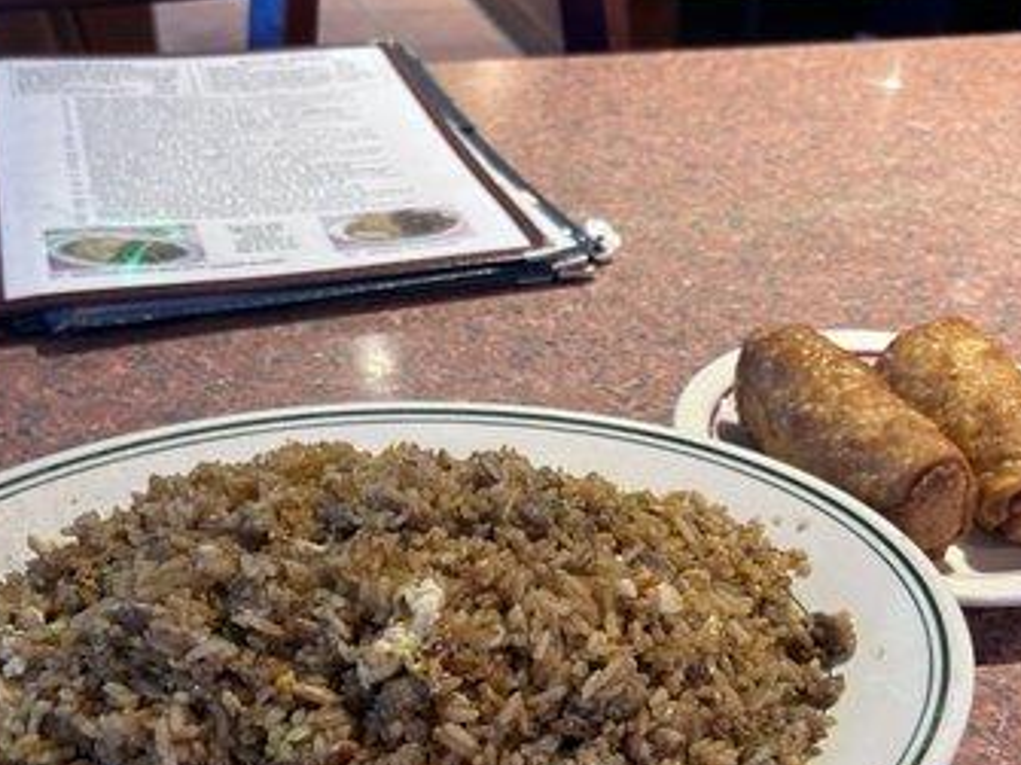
Query: Along the viewing direction, how far away is the fried egg roll wrapper @ <854, 434>?
Result: 647 mm
Query: Along the viewing direction, how far away is the small white plate @ <979, 550>?
Result: 647 mm
Query: Along the viewing direction, how far away is the laminated menu @ <236, 187>?
Result: 839 mm
Query: Along the viewing direction, how far away is the fried rice?
Result: 527 mm
